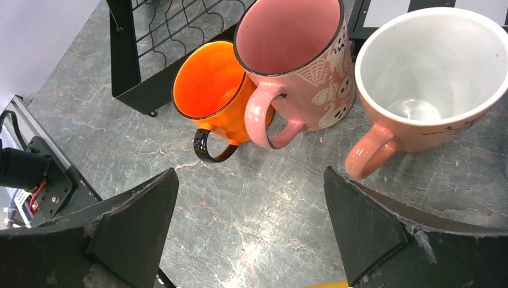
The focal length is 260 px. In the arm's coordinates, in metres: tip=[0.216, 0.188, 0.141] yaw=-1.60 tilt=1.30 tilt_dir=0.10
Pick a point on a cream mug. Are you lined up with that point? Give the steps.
Cream mug: at (431, 69)
Where the gripper would land if lowered straight down: (304, 206)
Error right in the picture ≈ 0.121 m
Error up in the picture ≈ 0.092 m
Picture right, in the arm's axes = (cos(yaw), sin(yaw)) = (cos(-1.60), sin(-1.60)) = (-0.029, -1.000)
Picture up, in the arm's axes = (-sin(yaw), cos(yaw)) = (1.000, -0.029)
Move = error right × picture right + error up × picture up = 0.121 × (-0.029, -1.000) + 0.092 × (1.000, -0.029) = (0.088, -0.124) m
New position = tip + move = (0.216, 0.188) + (0.088, -0.124) = (0.304, 0.064) m
Distance to move = √(0.088² + (-0.124)²) = 0.152 m
Lined up (within 0.02 m)? 0.152 ≥ 0.02, so no
